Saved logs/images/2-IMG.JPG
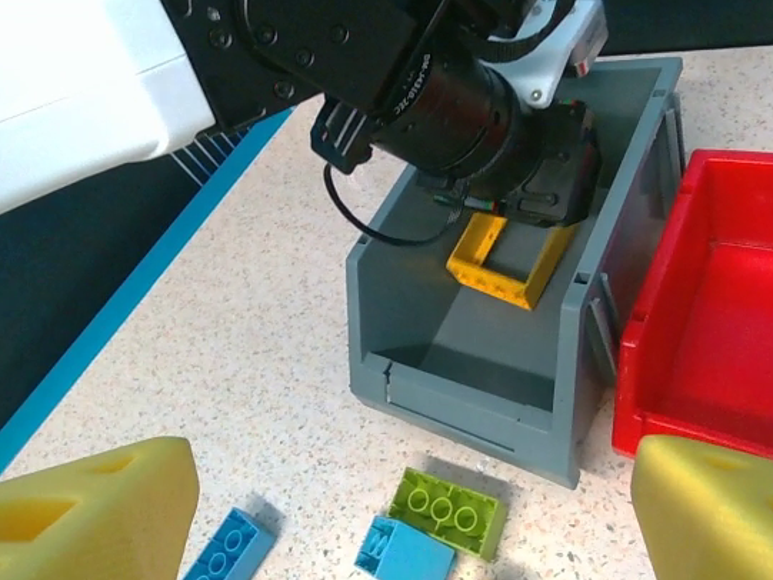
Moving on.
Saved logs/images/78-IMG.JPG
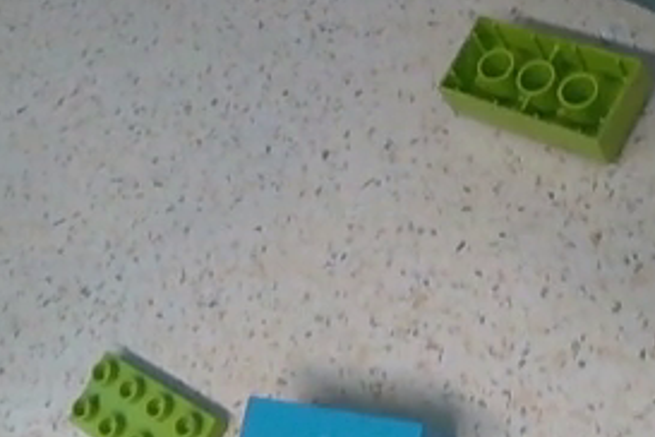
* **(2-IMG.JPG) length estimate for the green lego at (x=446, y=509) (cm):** 6.6
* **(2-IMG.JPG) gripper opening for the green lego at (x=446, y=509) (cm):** 3.2
